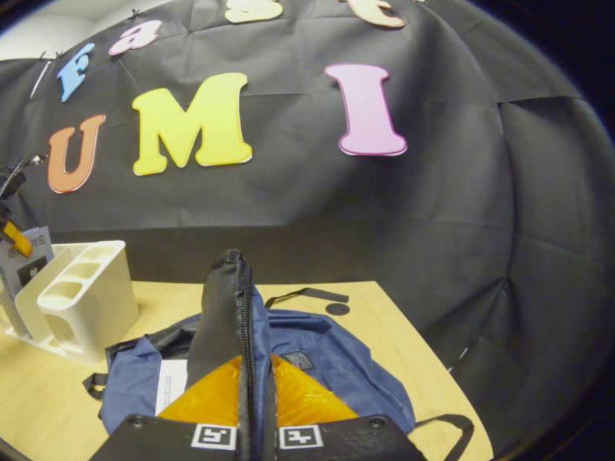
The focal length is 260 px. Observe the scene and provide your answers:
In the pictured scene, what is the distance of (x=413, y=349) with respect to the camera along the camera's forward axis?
394 millimetres

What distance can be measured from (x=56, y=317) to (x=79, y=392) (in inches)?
5.89

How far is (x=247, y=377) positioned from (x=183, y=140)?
0.682 m

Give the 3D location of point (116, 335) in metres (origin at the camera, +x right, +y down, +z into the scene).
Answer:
(-0.348, 0.212, 0.339)

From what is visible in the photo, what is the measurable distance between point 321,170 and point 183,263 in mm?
461

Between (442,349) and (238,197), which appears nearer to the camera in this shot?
(238,197)

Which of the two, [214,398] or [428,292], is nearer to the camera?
[214,398]

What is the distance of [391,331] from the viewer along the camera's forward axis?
0.454 metres

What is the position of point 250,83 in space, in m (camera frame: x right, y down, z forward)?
(-0.120, -0.456, 0.573)

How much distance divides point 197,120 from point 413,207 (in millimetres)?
607

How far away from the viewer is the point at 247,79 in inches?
22.49

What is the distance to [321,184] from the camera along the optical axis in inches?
23.51

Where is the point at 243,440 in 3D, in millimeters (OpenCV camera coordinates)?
(-16, 75, 53)

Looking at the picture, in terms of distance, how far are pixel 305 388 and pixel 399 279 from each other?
2.067ft

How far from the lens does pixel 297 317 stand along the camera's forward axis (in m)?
0.403

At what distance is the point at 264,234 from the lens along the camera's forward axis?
62.5 centimetres

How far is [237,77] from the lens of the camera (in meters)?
0.571

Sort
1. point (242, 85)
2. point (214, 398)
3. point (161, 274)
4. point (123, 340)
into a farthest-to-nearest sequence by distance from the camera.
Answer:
point (161, 274)
point (242, 85)
point (123, 340)
point (214, 398)

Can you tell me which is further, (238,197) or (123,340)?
(238,197)

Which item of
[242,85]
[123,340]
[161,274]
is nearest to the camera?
[123,340]

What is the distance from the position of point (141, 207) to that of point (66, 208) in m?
0.380

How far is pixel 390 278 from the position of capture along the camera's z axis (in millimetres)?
672

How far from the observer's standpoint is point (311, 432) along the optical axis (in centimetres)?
5.6
